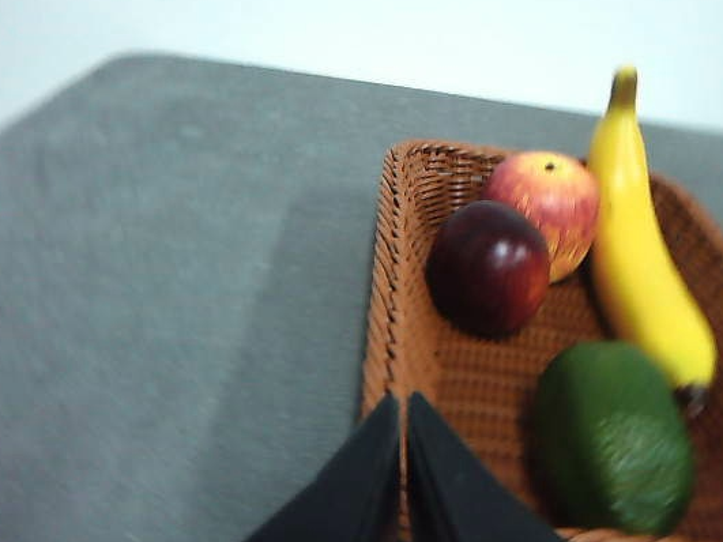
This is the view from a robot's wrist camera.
How far would the fingers have to move in a straight line to touch the avocado at (613, 437) in cm? 12.3
The basket at (387, 290): how far in front of the fingers, along the direction the hand points in cm? 13.6
To center the gripper on the dark fruit at (488, 267), go left or right? right
How far from the tips of my gripper is the banana at (644, 249) in cm? 25.5
Tell me how much farther the gripper must advance to line up with the dark fruit at (488, 267). Measure in cm. 17.4
Which way to the apple at (546, 206) from the tool tip, left or right? right
